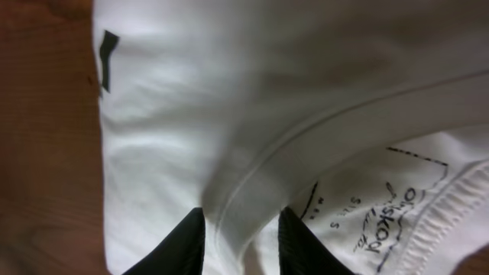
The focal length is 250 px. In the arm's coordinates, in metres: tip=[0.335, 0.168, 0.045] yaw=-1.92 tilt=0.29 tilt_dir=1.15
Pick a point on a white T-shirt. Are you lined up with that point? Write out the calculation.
White T-shirt: pixel (277, 99)
Where the gripper would land: (248, 211)
Error right in the picture ≈ 0.006 m
Error up in the picture ≈ 0.045 m
Picture right, in the arm's axes = (cos(yaw), sin(yaw)) = (cos(-1.92), sin(-1.92)) = (-0.342, -0.940)
Picture up, in the arm's axes = (-sin(yaw), cos(yaw)) = (0.940, -0.342)
Move = error right · picture right + error up · picture up = 0.006 · (-0.342, -0.940) + 0.045 · (0.940, -0.342) = (0.040, -0.021) m
Target = tip + move = (0.335, 0.168) + (0.040, -0.021) = (0.375, 0.147) m
Length of the move = √(0.040² + (-0.021)²) = 0.045 m
Lined up (within 0.02 m)? 0.045 ≥ 0.02, so no
